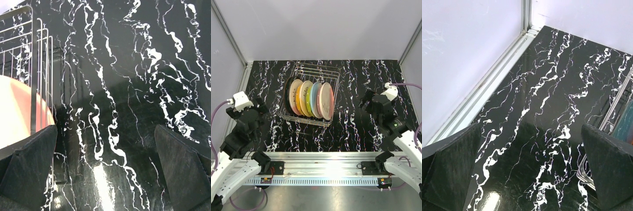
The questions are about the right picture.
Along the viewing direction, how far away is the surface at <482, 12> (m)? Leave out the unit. 0.463
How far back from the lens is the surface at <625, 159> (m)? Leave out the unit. 0.078
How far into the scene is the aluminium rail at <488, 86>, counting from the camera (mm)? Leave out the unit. 535
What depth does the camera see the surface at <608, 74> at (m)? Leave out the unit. 0.566
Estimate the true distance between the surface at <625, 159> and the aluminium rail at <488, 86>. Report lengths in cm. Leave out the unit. 49.4
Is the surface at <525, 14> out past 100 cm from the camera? no
